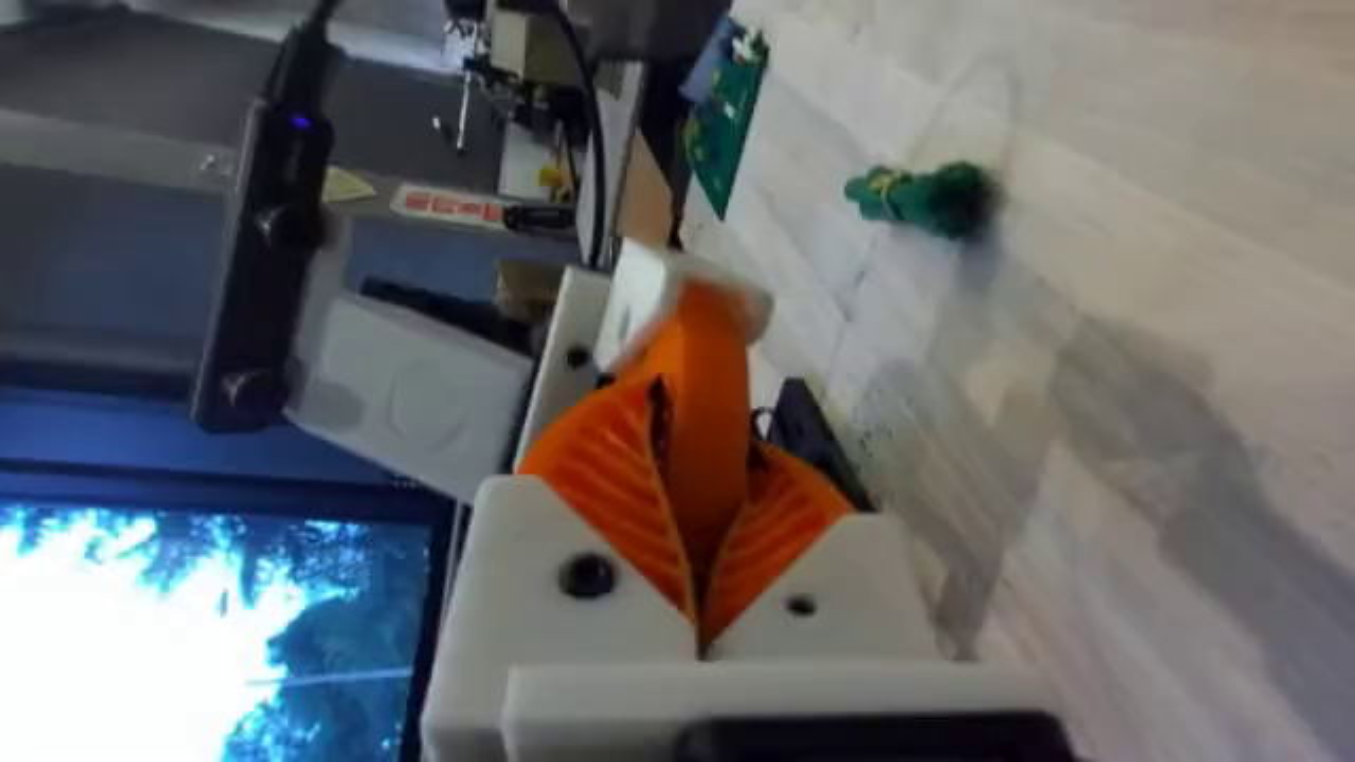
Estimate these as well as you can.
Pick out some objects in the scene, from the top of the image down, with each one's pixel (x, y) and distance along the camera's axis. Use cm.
blue object: [697, 85]; 105.8 cm
green circuit board: [716, 130]; 75.4 cm
green cylindrical object: [958, 200]; 34.9 cm

